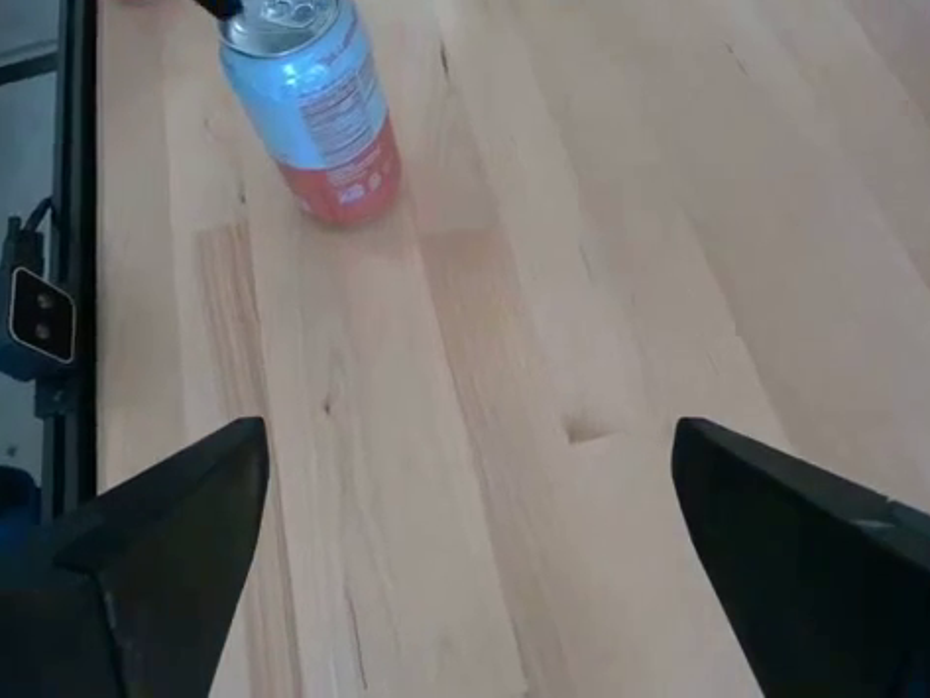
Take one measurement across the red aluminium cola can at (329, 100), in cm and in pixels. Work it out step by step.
Actual size: about 6.3 cm
Opposite edges: (251, 121), (380, 87)
Size in pixels = sqrt((380 - 251)^2 + (121 - 87)^2) = 133 px
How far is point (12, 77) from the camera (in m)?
1.632
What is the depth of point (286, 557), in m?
0.299
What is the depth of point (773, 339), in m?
0.308
